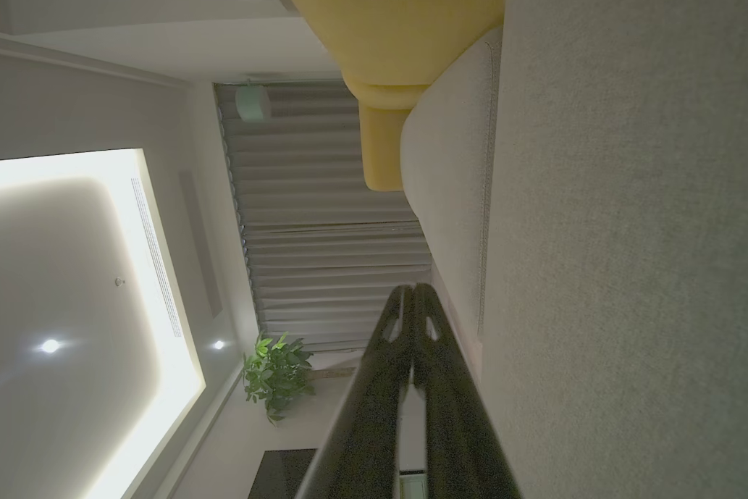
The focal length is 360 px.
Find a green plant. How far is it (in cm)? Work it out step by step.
Location: (275, 371)
Opposite edges: (246, 397), (303, 350)
Size in pixels = √((303 - 246)² + (397 - 350)²) = 74 px
True size ≈ 69.0 cm
Depth = focal length × true size / size in pixels = 360 × 69.0 / 74 = 335.7 cm
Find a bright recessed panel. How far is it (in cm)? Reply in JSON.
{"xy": [55, 267], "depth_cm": 193.3}
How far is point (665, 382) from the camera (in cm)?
14.4
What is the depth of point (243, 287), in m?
3.968
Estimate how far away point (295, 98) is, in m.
3.426
